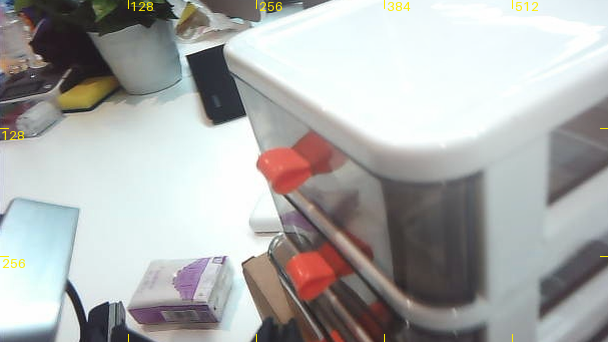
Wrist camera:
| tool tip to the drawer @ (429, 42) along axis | 8 centimetres |
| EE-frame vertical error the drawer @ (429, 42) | Up: 4 centimetres |
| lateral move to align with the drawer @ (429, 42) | Right: 4 centimetres |
